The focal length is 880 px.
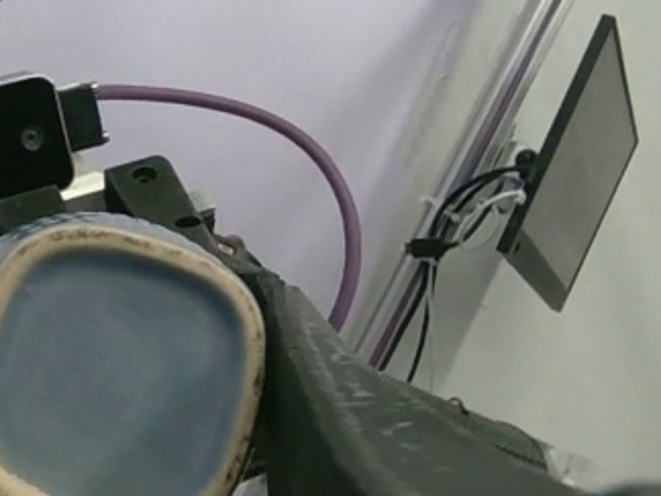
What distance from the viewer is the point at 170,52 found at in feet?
2.720

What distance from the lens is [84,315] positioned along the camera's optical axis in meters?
0.119

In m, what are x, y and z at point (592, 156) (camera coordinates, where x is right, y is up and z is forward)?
(0.230, 0.085, 0.852)

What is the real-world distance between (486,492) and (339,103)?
2.818 ft

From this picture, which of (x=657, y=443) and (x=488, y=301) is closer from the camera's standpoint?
(x=488, y=301)

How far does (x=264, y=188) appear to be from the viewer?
2.910 feet

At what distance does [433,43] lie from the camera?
955 mm

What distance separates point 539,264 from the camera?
33.17 inches

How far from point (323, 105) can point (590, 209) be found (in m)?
0.284

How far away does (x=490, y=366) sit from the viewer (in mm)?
1146

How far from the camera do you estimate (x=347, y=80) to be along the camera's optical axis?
0.915 meters

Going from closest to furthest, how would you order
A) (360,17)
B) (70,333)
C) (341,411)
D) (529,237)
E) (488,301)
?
(341,411), (70,333), (529,237), (360,17), (488,301)

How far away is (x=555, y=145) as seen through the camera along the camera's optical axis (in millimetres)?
737

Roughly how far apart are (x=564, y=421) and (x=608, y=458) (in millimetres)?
86

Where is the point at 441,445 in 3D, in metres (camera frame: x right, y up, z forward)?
(0.010, -0.018, 0.085)

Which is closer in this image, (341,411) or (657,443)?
(341,411)

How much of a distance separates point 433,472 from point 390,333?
30.91 inches

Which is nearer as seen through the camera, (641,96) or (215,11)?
(215,11)

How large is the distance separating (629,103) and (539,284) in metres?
0.194

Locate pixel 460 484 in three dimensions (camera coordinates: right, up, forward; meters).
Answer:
(0.010, -0.018, 0.074)

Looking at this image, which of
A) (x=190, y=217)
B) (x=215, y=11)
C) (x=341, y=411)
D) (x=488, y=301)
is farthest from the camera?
(x=488, y=301)

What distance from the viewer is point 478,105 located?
0.889 metres

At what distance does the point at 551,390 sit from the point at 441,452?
45.10 inches
